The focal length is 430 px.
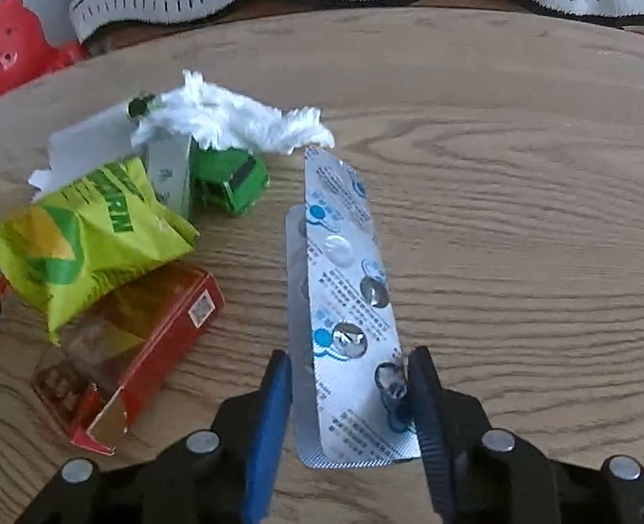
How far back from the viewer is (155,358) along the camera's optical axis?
16.0 cm

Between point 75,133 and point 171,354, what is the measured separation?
19.6 centimetres

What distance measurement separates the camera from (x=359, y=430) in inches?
4.07

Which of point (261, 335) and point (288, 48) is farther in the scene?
point (288, 48)

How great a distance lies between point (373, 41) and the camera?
308 millimetres

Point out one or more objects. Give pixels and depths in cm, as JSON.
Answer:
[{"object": "crumpled tissue", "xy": [231, 124], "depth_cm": 21.7}, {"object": "green toy truck", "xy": [234, 177], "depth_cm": 20.9}, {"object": "red cigarette box", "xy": [142, 344], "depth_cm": 15.7}, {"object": "silver pill blister pack", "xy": [341, 255], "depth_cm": 13.4}, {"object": "green snack bag", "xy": [93, 234], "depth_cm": 14.7}]

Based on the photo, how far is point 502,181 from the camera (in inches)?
8.00

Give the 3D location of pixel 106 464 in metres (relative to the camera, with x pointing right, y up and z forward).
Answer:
(-0.098, -0.090, 0.156)

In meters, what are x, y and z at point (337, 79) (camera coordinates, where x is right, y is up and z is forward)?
(0.010, 0.130, 0.284)

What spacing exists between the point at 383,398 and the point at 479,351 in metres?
0.065

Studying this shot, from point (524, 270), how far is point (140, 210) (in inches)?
6.59

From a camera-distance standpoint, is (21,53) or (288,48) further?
(21,53)

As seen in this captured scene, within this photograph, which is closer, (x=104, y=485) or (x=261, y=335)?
(x=104, y=485)

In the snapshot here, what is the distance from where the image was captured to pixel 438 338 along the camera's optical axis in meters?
0.164

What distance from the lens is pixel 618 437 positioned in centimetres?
12.3

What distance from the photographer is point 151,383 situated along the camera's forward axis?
16.0 cm

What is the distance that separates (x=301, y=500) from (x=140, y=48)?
1.562 ft

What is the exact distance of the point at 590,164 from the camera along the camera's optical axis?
0.199 meters
